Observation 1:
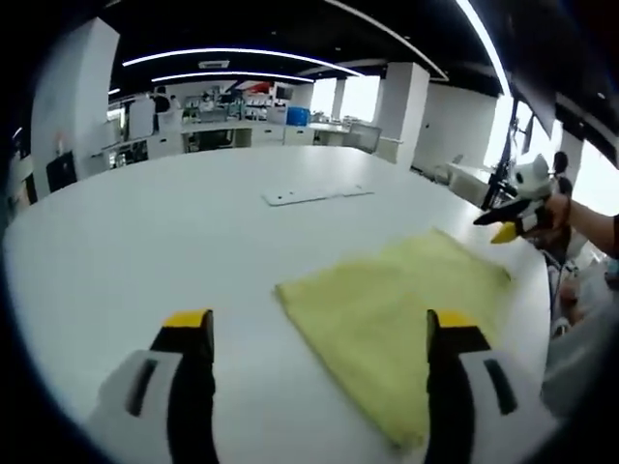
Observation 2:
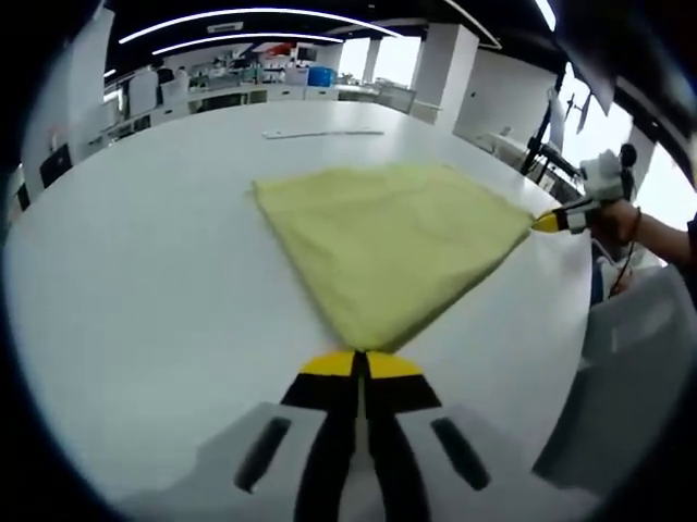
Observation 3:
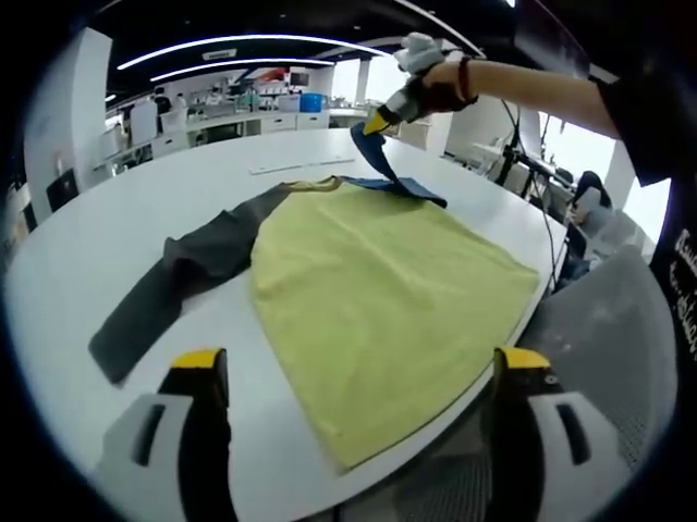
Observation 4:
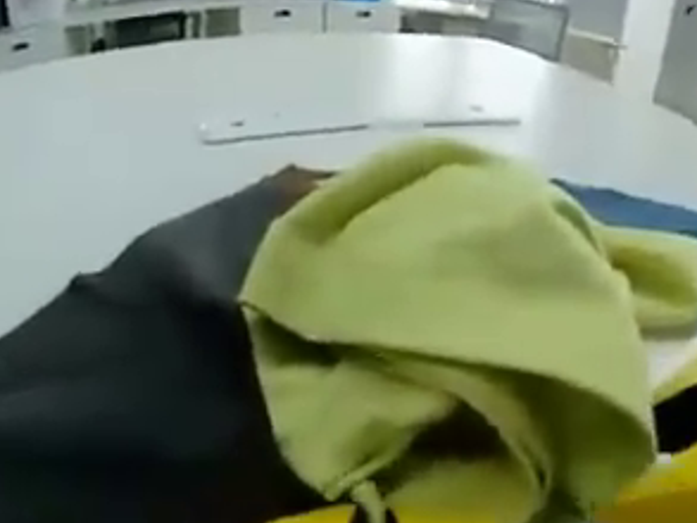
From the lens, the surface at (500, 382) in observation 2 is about 4.8 inches away.
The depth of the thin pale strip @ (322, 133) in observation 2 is 17.5 inches.
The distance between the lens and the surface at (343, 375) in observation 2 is 3.5 inches.
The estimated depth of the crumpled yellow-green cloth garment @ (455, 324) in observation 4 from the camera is 4.9 inches.
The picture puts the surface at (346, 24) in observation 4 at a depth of 88.1 inches.
